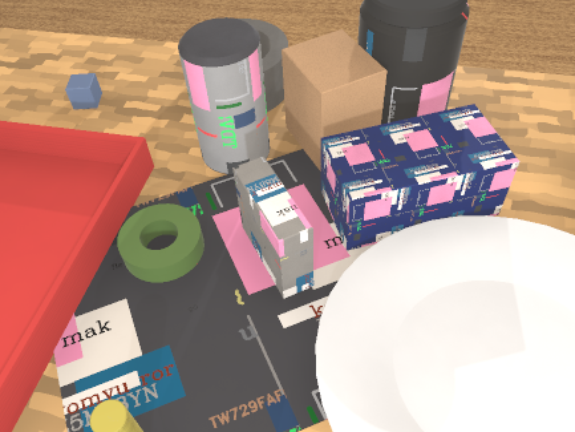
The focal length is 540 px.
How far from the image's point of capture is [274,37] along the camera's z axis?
573mm

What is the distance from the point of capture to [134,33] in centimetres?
235.0

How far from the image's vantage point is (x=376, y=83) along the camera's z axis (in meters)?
0.46

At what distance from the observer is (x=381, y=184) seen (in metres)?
0.41

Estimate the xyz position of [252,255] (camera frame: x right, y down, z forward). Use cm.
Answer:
(-2.9, 3.3, 44.4)

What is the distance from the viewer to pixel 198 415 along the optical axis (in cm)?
35.6

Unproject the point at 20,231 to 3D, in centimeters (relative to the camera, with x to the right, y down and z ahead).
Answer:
(-24.0, 1.4, 47.2)

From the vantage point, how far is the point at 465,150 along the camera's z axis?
0.42m

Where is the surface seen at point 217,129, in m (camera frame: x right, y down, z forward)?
(-0.061, -0.073, 0.465)

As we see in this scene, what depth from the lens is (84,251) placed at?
16.47 inches

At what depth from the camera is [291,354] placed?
0.38 m

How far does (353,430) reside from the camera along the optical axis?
1.089 ft

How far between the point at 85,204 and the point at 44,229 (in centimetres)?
4.3
